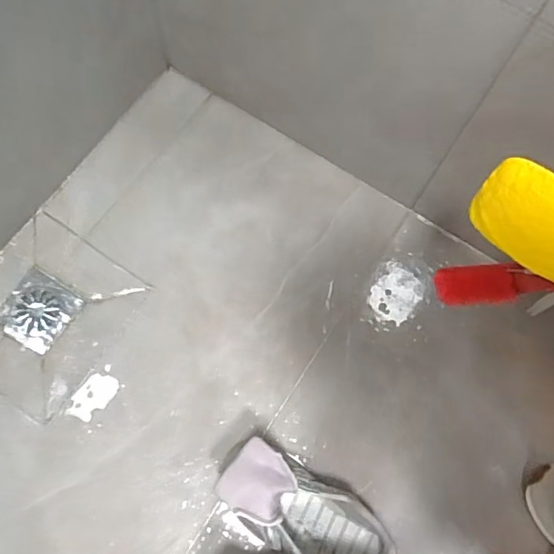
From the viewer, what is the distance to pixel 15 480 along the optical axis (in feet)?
2.260

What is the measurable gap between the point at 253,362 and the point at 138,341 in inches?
6.90

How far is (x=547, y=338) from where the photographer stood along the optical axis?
0.780m

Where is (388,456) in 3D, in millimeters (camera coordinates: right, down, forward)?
(160, 257, 731)

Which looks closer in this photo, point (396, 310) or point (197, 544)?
point (197, 544)

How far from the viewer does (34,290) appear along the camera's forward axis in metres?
0.781

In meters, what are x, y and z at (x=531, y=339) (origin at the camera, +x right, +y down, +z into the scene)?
(0.393, 0.096, 0.783)

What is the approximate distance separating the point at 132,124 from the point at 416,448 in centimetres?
69.4

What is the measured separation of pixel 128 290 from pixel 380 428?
432 mm

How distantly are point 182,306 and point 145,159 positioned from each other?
10.43 inches

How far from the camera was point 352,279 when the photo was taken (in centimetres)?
83.6

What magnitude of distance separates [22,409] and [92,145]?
444 millimetres

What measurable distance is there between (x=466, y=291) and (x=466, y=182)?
9.07 inches

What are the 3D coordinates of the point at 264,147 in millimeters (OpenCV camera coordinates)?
(-22, -228, 897)

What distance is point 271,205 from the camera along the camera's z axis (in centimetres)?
87.8

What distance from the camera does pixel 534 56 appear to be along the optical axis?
0.499 m

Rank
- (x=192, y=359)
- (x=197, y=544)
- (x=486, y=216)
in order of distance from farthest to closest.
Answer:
(x=192, y=359) > (x=197, y=544) > (x=486, y=216)

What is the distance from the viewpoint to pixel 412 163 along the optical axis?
777 millimetres

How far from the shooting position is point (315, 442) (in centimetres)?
72.4

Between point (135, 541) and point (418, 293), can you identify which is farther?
point (418, 293)

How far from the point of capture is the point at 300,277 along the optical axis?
2.731 ft

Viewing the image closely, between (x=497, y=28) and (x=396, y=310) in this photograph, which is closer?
(x=497, y=28)

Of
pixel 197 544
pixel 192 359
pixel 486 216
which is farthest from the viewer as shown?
pixel 192 359
